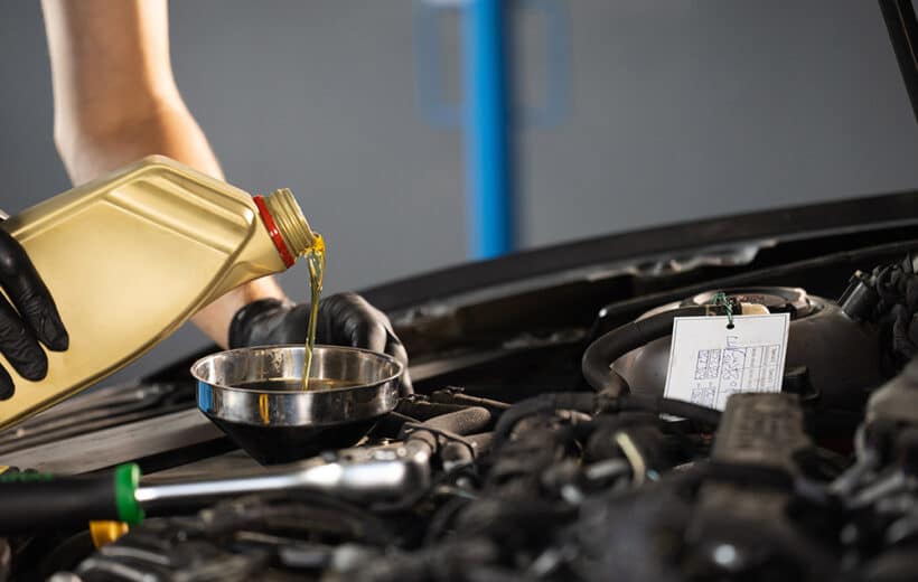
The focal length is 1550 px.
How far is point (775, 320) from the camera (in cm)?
101.2
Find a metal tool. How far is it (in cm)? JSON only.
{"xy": [290, 409], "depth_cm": 93.9}
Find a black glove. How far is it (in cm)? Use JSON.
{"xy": [328, 327], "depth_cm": 119.2}
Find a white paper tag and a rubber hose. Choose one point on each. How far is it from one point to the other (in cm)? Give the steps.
White paper tag: at (726, 357), depth: about 101.0 cm
Rubber hose: at (626, 345), depth: about 102.9 cm
Offset across the image: about 6.3 cm
Depth offset = 102.9 - 101.0 = 1.9 cm
Distance = sqrt(offset across the image^2 + depth offset^2) = sqrt(6.3^2 + 1.9^2) = 6.6 cm
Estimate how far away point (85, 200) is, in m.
0.993
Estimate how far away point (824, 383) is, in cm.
100.8
